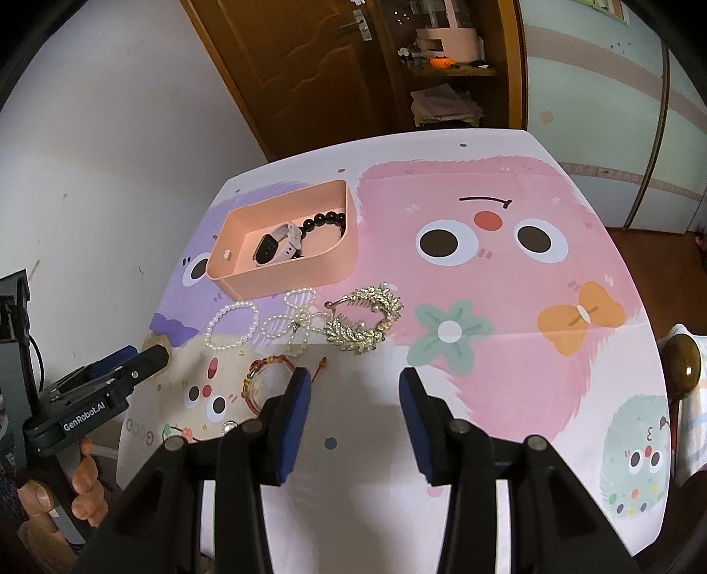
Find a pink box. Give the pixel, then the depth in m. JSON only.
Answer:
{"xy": [283, 275], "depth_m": 0.264}

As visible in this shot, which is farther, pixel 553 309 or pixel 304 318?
pixel 304 318

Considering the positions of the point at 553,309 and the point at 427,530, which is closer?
the point at 427,530

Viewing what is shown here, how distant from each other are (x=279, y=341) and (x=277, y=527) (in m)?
0.179

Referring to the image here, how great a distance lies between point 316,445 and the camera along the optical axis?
0.643 ft

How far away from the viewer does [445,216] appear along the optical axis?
11.35 inches

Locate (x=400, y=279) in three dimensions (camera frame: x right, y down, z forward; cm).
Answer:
(4.4, -2.4, 26.0)

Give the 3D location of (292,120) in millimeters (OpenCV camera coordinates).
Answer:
(-352, -1051, 1259)

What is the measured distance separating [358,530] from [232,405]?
6.47 inches

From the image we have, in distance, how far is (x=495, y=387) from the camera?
182mm

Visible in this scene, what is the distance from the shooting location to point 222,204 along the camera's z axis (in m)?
0.467

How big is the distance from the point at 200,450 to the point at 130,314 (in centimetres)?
89.3

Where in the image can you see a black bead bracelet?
(324, 218)

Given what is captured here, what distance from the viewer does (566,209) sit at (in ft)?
0.813

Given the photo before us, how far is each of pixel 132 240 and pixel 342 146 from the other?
751mm

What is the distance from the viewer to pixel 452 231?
0.274 m

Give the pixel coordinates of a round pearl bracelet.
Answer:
(231, 324)

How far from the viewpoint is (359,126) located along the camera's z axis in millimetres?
1285

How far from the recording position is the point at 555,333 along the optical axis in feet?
0.609

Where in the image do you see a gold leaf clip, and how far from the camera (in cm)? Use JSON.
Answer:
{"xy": [364, 322], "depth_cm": 24.5}

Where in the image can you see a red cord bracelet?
[262,375]

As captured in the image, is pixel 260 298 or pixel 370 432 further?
pixel 260 298

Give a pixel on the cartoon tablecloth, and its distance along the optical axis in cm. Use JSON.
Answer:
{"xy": [485, 309], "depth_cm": 21.8}
